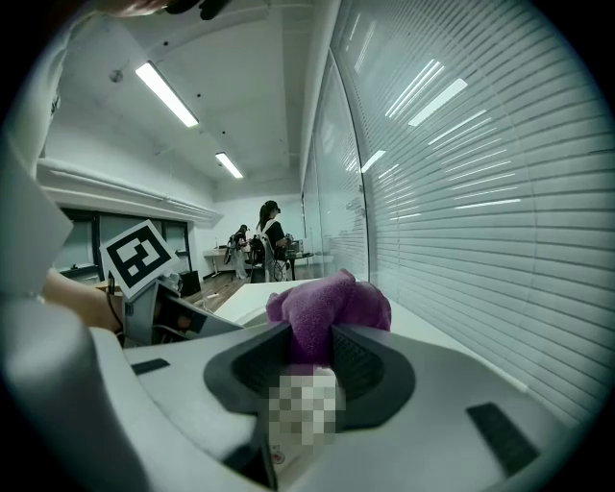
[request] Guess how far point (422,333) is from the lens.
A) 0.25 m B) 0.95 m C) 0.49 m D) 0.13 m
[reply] A) 0.25 m
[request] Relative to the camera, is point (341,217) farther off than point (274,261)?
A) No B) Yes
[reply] A) No
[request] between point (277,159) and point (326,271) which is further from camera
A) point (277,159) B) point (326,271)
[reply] A) point (277,159)
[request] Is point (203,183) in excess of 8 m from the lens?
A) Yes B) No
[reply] B) No
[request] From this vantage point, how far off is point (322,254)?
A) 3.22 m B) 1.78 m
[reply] B) 1.78 m
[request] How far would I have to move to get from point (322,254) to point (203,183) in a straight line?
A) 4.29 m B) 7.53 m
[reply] A) 4.29 m
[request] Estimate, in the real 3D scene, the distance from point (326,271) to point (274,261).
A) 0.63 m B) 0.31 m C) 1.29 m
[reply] A) 0.63 m
